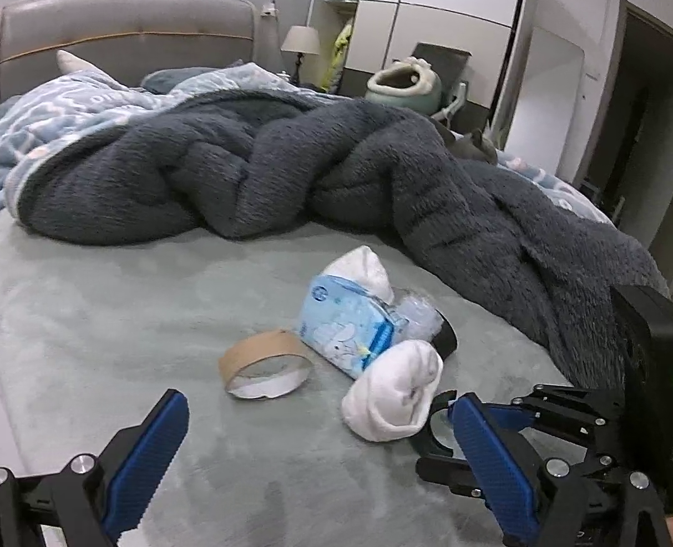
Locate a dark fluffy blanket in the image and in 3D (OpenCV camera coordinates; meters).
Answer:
[322,176], at (-0.016, -0.115, 0.392)

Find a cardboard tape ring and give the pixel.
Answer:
(265, 364)

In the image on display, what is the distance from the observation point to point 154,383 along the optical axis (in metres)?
0.200

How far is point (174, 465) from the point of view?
157 mm

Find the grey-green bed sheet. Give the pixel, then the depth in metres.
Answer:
(111, 320), 0.235 metres

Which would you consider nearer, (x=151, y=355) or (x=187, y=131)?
(x=151, y=355)

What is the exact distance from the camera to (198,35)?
138.8 cm

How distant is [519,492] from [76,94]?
105.7 centimetres

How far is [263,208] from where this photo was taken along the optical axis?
1.192 ft

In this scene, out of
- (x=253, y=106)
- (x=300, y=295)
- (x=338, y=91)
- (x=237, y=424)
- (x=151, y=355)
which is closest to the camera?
(x=237, y=424)

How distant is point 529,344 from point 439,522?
22.4cm

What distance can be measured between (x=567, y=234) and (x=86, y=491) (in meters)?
0.388

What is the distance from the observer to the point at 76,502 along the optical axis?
4.5 cm

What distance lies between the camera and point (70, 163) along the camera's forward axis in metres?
0.298

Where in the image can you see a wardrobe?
[433, 15]

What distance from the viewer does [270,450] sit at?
0.181 meters

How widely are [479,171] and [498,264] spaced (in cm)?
19.9

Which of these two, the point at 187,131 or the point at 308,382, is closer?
the point at 308,382

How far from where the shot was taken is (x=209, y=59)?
151.2 cm

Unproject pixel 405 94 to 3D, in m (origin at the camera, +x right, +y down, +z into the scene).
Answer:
(0.370, -0.950, 1.600)

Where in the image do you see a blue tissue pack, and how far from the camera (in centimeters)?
(350, 332), 23.3 centimeters

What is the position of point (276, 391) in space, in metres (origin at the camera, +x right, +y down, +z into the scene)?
(-0.040, 0.079, 0.215)
